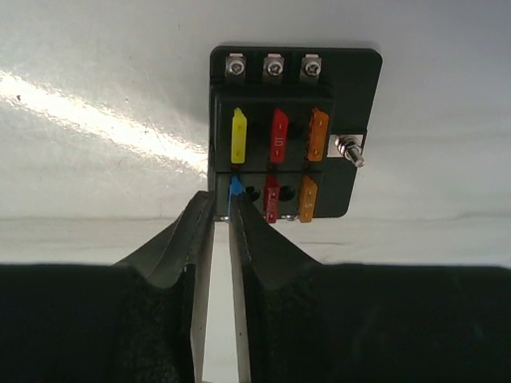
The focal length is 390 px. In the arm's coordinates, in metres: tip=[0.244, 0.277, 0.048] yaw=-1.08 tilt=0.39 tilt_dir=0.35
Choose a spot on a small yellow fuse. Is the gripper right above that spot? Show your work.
Small yellow fuse: at (240, 123)
Going straight down, the gripper lands at: (213, 184)
Gap right in the picture ≈ 0.011 m
Gap up in the picture ≈ 0.028 m
Picture right, in the arm's axes = (cos(yaw), sin(yaw)) = (cos(-1.08), sin(-1.08)) = (0.471, -0.882)
Picture up, in the arm's axes = (-sin(yaw), cos(yaw)) = (0.882, 0.471)
Move = gap right * picture right + gap up * picture up = 0.011 * (0.471, -0.882) + 0.028 * (0.882, 0.471) = (0.030, 0.003) m
New position = tip + move = (0.244, 0.277) + (0.030, 0.003) = (0.274, 0.280) m
Length of the move = sqrt(0.030^2 + 0.003^2) = 0.030 m
Lined up (within 0.02 m)? 0.030 >= 0.02, so no
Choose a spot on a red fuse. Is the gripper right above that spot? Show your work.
Red fuse: at (279, 121)
Going straight down, the gripper lands at: (213, 184)
Gap right in the picture ≈ 0.025 m
Gap up in the picture ≈ 0.028 m
Picture right, in the arm's axes = (cos(yaw), sin(yaw)) = (cos(-1.08), sin(-1.08)) = (0.471, -0.882)
Picture up, in the arm's axes = (-sin(yaw), cos(yaw)) = (0.882, 0.471)
Move = gap right * picture right + gap up * picture up = 0.025 * (0.471, -0.882) + 0.028 * (0.882, 0.471) = (0.036, -0.009) m
New position = tip + move = (0.244, 0.277) + (0.036, -0.009) = (0.280, 0.268) m
Length of the move = sqrt(0.036^2 + (-0.009)^2) = 0.037 m
Lined up (within 0.02 m)? 0.037 >= 0.02, so no
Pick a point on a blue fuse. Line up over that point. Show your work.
Blue fuse: at (236, 185)
Going straight down, the gripper lands at: (213, 184)
Gap right in the picture ≈ 0.009 m
Gap up in the picture ≈ 0.001 m
Picture right, in the arm's axes = (cos(yaw), sin(yaw)) = (cos(-1.08), sin(-1.08)) = (0.471, -0.882)
Picture up, in the arm's axes = (-sin(yaw), cos(yaw)) = (0.882, 0.471)
Move = gap right * picture right + gap up * picture up = 0.009 * (0.471, -0.882) + 0.001 * (0.882, 0.471) = (0.005, -0.007) m
New position = tip + move = (0.244, 0.277) + (0.005, -0.007) = (0.249, 0.270) m
Length of the move = sqrt(0.005^2 + (-0.007)^2) = 0.009 m
Lined up before the move (within 0.02 m)? 0.009 < 0.02, so yes
